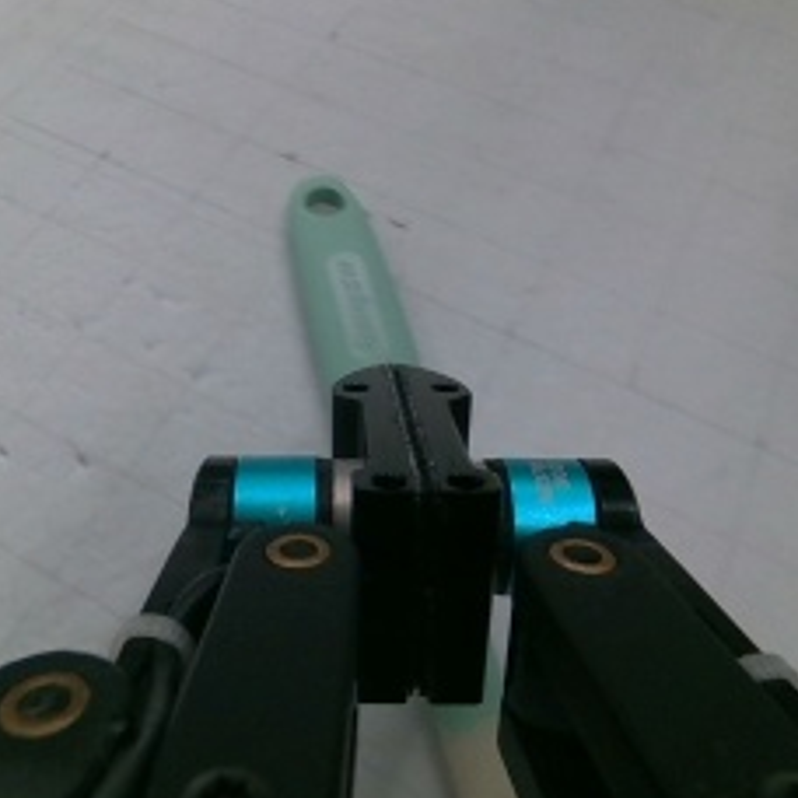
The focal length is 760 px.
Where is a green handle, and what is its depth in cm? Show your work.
Pixel: (344, 281)
Opposite edges: (298, 288), (383, 264)
Apparent span = √((383 − 298)² + (288 − 264)²) = 88 px
Physical span ≈ 1.7 cm
Depth = focal length × physical span / apparent span = 760 × 1.7 / 88 = 14.7 cm
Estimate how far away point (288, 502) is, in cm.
7.8
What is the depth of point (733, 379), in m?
0.142
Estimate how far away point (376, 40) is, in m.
0.186
